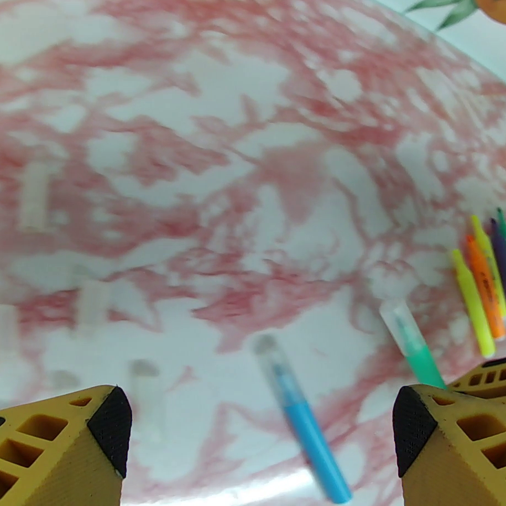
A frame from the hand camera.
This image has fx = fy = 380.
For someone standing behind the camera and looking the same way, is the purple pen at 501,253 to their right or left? Right
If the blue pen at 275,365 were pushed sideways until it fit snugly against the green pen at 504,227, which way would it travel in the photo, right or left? Right
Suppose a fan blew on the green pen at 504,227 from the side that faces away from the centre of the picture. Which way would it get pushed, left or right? Left
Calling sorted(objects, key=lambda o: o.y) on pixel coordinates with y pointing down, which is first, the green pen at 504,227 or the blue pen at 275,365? The green pen
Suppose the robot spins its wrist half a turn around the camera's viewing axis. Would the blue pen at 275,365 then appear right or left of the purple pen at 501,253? Right
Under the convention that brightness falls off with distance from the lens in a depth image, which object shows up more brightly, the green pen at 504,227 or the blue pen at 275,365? The blue pen
